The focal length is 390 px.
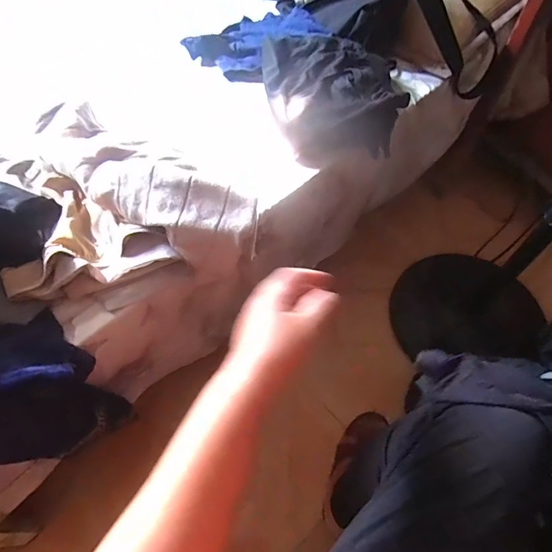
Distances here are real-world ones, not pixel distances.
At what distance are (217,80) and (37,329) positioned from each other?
0.598 metres

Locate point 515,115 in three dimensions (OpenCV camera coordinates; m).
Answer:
(0.622, -0.416, 1.026)

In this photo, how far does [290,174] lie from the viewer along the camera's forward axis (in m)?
0.668

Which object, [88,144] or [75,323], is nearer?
[75,323]

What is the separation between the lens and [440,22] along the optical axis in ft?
2.419

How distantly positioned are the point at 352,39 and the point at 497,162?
0.616 m

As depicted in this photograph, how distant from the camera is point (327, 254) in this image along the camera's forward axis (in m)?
0.892

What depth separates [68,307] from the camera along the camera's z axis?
0.550 m

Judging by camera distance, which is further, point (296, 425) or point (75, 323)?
point (296, 425)

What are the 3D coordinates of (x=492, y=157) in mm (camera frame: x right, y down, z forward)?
(617, -338, 1125)

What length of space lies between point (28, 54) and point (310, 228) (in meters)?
0.739

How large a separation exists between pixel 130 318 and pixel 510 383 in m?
0.515

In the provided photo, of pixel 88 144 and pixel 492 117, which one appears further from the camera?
pixel 492 117

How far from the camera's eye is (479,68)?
0.846m

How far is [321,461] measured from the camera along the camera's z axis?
88.9 centimetres

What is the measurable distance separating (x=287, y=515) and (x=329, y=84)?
874 mm

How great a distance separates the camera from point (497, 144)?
1099mm

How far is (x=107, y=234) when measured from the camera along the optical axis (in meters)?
0.575

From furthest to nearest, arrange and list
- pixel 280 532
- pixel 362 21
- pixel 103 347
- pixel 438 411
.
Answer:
pixel 280 532
pixel 362 21
pixel 103 347
pixel 438 411

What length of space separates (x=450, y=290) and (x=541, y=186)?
1.398ft

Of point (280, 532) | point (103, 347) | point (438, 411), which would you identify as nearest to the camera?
point (438, 411)

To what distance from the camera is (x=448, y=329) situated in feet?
3.269

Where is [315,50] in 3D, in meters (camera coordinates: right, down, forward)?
(0.075, -0.421, 0.737)
